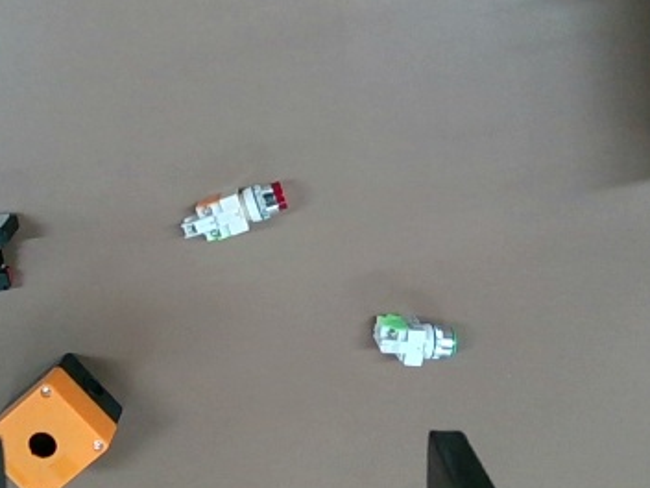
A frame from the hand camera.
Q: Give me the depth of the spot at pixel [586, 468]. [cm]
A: about 66.4 centimetres
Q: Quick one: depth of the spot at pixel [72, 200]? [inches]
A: about 22.3 inches
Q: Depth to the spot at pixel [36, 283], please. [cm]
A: about 58.0 centimetres
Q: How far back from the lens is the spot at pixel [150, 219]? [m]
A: about 0.576 metres
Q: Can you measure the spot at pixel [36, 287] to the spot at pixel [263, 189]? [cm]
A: about 20.8 centimetres
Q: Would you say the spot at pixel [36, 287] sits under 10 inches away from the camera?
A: no
